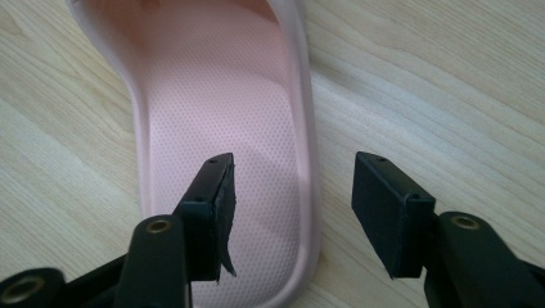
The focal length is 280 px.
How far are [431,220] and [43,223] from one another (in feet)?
0.639

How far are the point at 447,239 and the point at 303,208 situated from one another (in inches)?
2.81

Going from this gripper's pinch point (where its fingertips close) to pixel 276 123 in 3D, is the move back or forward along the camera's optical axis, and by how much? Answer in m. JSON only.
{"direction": "forward", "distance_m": 0.020}

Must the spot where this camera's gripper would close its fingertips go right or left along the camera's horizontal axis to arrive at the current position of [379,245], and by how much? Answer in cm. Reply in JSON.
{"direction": "right", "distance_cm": 2.3}

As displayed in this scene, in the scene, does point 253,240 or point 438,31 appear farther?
point 438,31

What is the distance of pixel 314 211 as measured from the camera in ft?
0.432

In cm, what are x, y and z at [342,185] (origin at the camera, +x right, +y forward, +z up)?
(3.9, 15.4, -1.8)

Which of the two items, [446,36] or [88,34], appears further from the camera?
[446,36]

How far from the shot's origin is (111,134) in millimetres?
166

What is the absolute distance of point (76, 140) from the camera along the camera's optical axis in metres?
0.166

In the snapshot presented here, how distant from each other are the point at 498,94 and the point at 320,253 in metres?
0.136

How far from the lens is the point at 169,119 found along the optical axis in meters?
0.136

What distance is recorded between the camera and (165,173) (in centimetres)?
13.1

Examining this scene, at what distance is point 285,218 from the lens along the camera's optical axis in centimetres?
12.6

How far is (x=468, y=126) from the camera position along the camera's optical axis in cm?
15.7

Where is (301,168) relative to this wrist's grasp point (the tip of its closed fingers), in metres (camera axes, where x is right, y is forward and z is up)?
(0.005, 0.017, 0.000)

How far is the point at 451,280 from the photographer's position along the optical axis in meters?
0.057

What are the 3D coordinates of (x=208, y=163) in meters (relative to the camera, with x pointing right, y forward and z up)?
(-0.020, 0.091, -0.003)

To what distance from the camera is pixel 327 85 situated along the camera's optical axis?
165mm

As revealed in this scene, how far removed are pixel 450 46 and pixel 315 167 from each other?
11.5cm

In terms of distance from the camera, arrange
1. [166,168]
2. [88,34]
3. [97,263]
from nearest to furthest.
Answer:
[88,34]
[166,168]
[97,263]

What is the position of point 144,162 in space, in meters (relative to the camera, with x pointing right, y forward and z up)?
(-0.061, 0.134, -0.004)

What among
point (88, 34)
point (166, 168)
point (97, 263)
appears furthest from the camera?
point (97, 263)

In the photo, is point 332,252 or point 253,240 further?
point 332,252

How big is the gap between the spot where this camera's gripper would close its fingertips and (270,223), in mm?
29

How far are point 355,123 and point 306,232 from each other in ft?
0.230

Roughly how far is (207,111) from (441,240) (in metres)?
0.110
